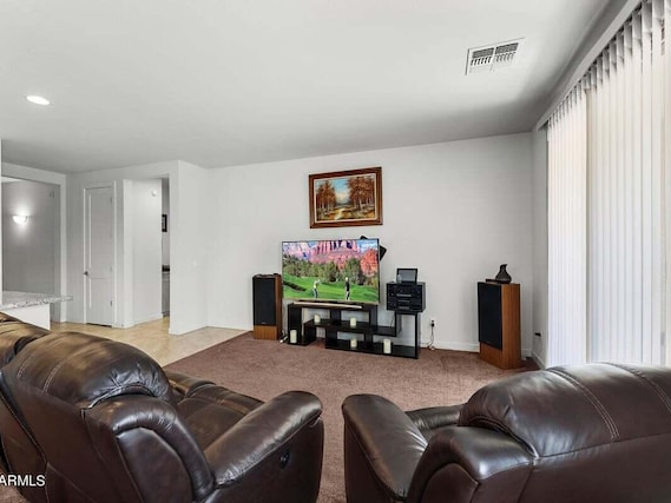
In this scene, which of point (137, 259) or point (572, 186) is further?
point (137, 259)

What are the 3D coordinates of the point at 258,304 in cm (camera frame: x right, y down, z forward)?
(-106, 73, 451)

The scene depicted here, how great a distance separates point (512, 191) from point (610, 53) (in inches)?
79.2

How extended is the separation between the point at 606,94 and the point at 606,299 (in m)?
1.21

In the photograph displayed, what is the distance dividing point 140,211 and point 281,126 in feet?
10.9

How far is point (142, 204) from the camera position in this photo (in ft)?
17.6

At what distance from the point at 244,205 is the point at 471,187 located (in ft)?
10.5

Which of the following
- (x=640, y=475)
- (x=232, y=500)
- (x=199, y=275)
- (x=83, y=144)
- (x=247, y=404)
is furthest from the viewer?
(x=199, y=275)

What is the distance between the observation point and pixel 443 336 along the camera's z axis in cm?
400

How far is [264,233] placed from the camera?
4861 mm

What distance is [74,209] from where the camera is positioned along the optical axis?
5448 millimetres

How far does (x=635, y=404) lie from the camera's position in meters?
0.59

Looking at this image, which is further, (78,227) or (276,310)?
(78,227)

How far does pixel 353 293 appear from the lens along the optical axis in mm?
4015

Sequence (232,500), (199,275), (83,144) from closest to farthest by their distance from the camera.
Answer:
(232,500) < (83,144) < (199,275)

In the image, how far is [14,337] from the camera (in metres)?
1.19

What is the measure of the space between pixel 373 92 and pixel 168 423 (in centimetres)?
266

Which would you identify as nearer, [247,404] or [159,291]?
[247,404]

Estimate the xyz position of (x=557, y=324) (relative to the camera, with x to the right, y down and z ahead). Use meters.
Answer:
(1.93, 0.64, 2.82)

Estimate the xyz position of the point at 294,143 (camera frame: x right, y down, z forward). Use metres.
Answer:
(-0.50, -1.32, 3.95)

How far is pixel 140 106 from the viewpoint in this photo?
2884 millimetres

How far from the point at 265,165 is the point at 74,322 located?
420 centimetres

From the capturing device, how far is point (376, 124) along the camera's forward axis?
3.38 meters
